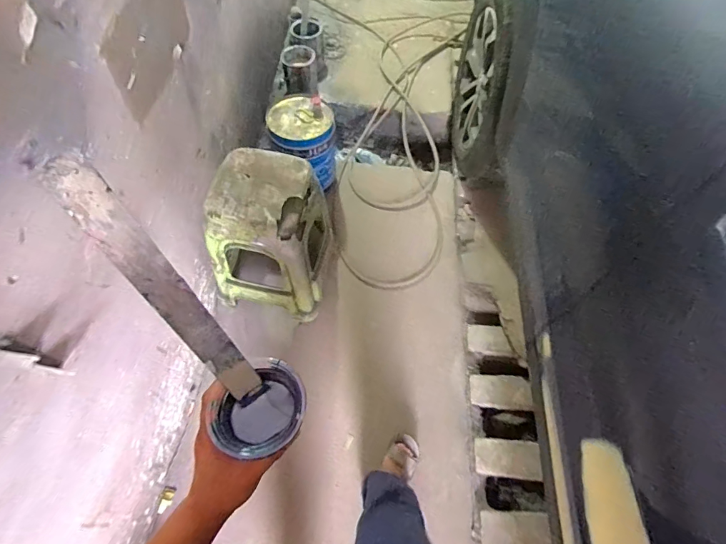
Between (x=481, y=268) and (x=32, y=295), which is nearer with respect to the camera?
(x=32, y=295)

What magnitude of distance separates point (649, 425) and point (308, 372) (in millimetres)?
1002

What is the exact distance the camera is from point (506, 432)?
1.569 m

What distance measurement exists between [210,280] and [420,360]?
2.673 ft

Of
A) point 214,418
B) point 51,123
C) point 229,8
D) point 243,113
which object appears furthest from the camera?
point 243,113

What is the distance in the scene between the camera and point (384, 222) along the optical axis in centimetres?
185.7

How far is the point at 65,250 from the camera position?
764 millimetres

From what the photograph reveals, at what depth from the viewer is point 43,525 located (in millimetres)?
762

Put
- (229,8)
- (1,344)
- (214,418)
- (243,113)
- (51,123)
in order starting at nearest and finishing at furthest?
(214,418) < (1,344) < (51,123) < (229,8) < (243,113)

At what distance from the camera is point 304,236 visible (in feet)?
4.053

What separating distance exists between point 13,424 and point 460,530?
1.170 metres

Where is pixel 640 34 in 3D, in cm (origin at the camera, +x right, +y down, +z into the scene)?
(54.7, -46.8, 79.2)

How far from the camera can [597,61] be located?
89.3 cm

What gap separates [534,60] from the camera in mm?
1096

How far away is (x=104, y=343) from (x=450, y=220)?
55.36 inches

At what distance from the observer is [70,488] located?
824 mm

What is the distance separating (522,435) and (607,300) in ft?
3.086

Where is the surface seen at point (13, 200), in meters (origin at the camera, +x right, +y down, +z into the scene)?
(-0.551, -0.112, 0.634)

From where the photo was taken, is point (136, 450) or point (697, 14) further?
point (136, 450)

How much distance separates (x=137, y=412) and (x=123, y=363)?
15.8 centimetres

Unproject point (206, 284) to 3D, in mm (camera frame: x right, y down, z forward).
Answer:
(-566, 45, 1457)

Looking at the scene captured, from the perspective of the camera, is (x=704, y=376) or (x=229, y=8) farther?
(x=229, y=8)

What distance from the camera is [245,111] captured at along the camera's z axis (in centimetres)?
175.8
